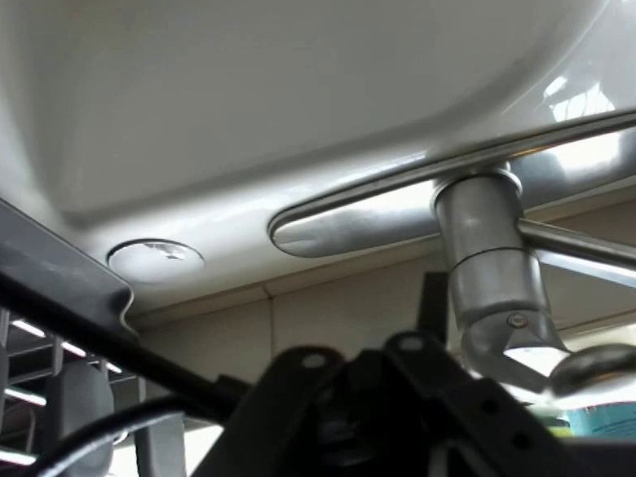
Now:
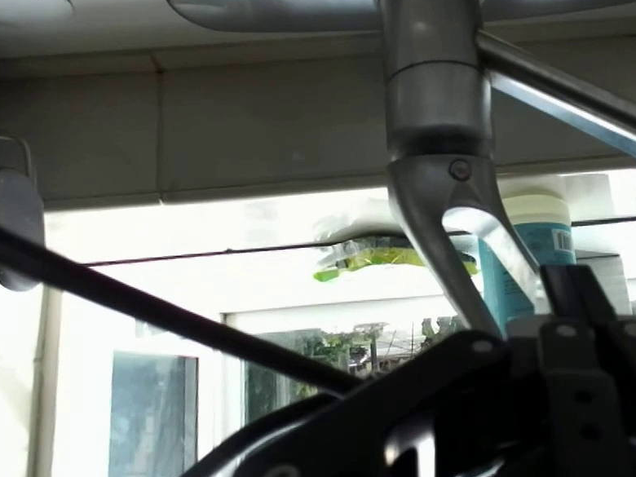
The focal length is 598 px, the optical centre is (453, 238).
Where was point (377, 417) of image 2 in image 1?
on the gripper
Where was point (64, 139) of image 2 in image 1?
[199, 366]
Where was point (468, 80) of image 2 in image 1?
[516, 261]
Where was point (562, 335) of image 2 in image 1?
on the gripper
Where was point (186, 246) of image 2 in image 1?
hidden
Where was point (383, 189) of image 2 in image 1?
hidden
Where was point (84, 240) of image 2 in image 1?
hidden
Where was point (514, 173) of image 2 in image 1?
[584, 332]
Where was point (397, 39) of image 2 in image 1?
[453, 239]
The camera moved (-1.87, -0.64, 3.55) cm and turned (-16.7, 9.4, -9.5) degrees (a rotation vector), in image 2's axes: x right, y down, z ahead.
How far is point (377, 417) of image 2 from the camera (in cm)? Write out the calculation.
Same point in image 1: it moves with the camera, so can't triangulate
Depth by eye ≈ 9.8 cm
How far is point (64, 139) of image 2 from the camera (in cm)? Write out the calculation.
Same point in image 1: (199, 366)
Lens distortion: small
Without the rotation = (199, 366) rotated by (16.7, -9.4, 9.5) degrees = (72, 138)
Parallax in x = 72 − 64 = 8 px, too small to triangulate
Depth by eye ≈ 33.7 cm
